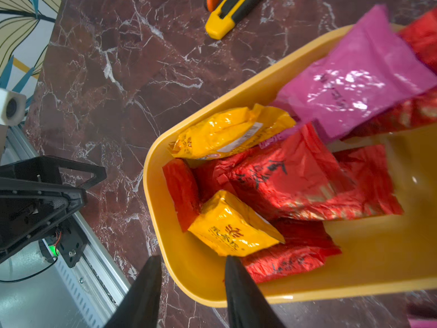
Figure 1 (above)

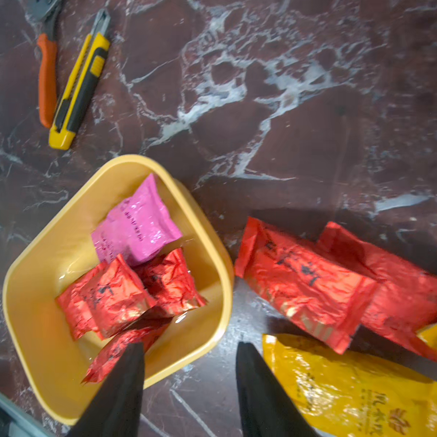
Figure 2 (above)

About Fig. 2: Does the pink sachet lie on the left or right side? Left
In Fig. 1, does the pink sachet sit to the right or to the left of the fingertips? Right
